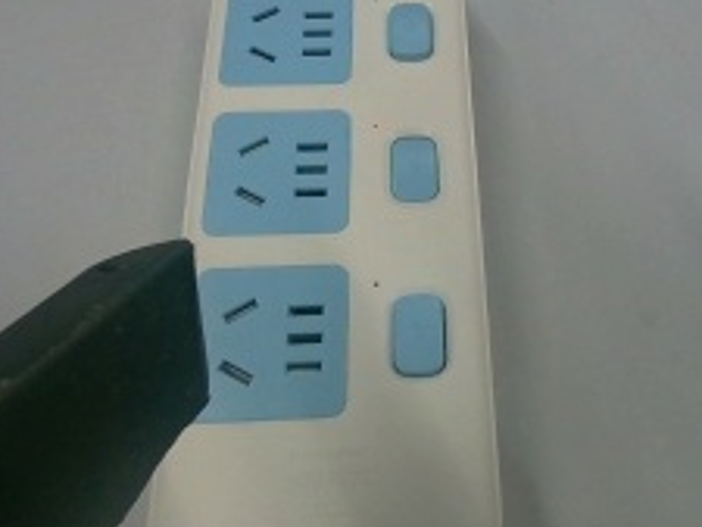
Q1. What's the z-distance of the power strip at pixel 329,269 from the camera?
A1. ~15.7 cm

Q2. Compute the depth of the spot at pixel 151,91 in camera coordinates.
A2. ~21.6 cm

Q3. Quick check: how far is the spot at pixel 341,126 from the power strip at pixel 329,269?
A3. ~3.8 cm

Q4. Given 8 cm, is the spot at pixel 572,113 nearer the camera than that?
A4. No

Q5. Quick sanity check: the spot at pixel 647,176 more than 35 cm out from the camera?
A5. No

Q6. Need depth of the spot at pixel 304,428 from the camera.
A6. ~14.6 cm

